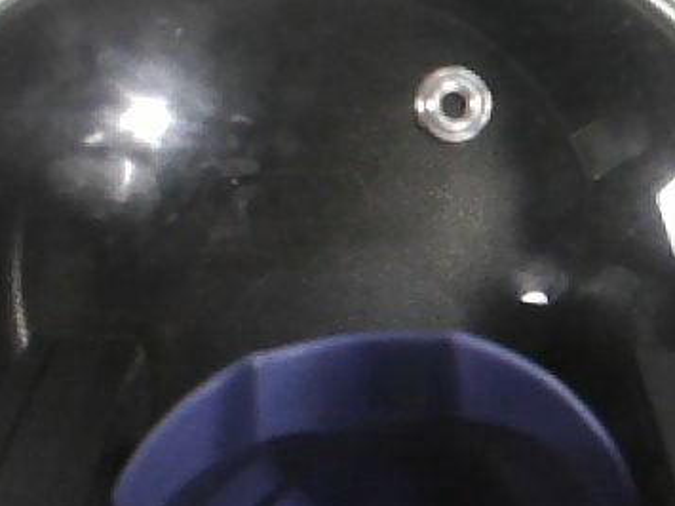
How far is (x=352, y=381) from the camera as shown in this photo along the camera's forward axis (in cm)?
9.6

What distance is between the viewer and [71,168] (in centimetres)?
20.2

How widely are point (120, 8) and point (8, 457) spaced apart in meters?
0.10

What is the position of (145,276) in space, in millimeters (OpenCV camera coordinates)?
(-43, 5, 214)

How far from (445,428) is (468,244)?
130 mm

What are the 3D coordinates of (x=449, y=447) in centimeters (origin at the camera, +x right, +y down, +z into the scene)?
(1.2, 2.0, 9.8)

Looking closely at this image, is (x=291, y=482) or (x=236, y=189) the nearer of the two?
(x=291, y=482)

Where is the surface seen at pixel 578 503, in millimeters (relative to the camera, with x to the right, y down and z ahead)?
(25, 25, 96)

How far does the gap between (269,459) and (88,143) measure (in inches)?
4.83

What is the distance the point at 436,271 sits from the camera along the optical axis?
22.4 cm

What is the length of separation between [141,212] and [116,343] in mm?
106

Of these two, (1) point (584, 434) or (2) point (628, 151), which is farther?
(2) point (628, 151)

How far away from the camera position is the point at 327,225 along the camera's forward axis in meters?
0.22

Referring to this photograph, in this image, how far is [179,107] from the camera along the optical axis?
0.661 feet

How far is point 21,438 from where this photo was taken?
0.302ft

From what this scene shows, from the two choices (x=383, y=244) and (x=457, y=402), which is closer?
(x=457, y=402)

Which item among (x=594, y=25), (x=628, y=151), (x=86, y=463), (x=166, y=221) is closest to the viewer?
(x=86, y=463)

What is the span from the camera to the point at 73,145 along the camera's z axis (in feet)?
0.66

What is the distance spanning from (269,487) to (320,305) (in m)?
0.12

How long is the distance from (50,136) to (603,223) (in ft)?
0.40

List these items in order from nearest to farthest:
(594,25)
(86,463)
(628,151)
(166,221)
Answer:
(86,463) < (594,25) < (628,151) < (166,221)

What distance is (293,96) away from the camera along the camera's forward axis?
207 millimetres

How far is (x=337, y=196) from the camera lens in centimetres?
21.8
